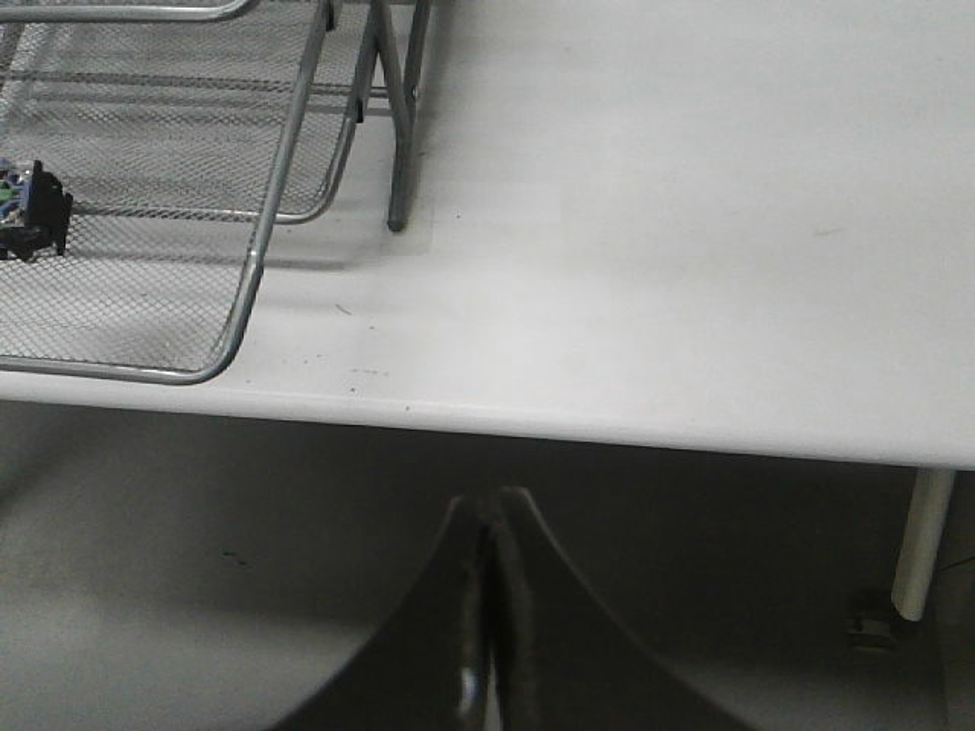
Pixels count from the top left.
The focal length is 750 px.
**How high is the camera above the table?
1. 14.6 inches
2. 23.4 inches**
1.

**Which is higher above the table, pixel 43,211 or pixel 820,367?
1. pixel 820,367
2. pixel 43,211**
2.

